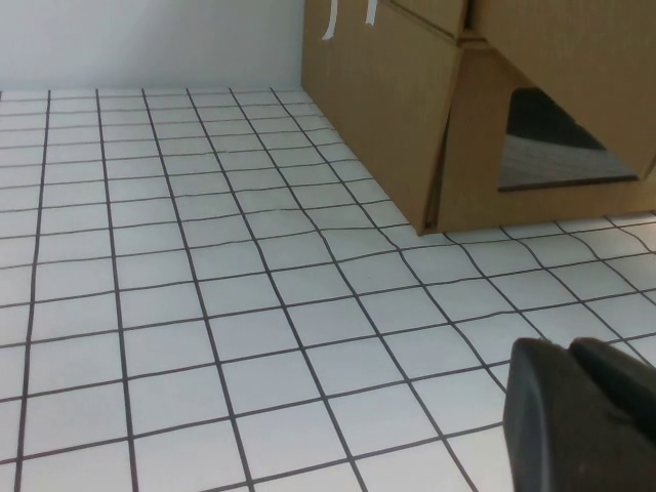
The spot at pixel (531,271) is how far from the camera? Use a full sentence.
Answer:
Measured from the camera, the spot at pixel (531,271) is 43.5 cm away.
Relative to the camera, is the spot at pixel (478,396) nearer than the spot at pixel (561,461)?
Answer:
No
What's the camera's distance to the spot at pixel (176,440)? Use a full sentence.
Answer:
From where the picture was taken, the spot at pixel (176,440) is about 29.1 cm away.
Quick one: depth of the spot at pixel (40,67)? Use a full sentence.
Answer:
The distance between the camera and the spot at pixel (40,67) comes out to 63.7 cm.
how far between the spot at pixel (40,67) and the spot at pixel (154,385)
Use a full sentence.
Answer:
The distance of the spot at pixel (40,67) from the spot at pixel (154,385) is about 45.7 cm.
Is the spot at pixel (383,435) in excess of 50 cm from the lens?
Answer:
No
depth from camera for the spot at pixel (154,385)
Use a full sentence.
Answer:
Seen from the camera, the spot at pixel (154,385) lies at a depth of 31.8 cm.
